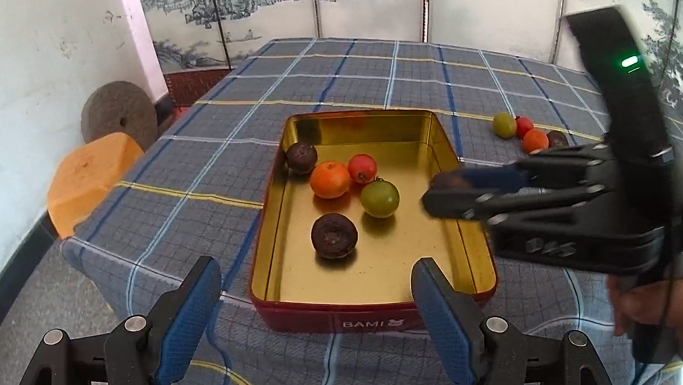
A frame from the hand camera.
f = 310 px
Counting sideways only, which of the grey disc or the green fruit at (379, 196) sits farther from the right side of the frame?
A. the grey disc
B. the green fruit
A. the grey disc
If this photo were mirrored by mistake, on which side of the red fruit at (362, 166) would the grey disc appear, right or left?
A. right
B. left
A. right
Suppose a laser rangefinder on the camera measures both. Which reflection returns sooner, the green fruit at (379, 196) or the grey disc?
A. the green fruit
B. the grey disc
A. the green fruit
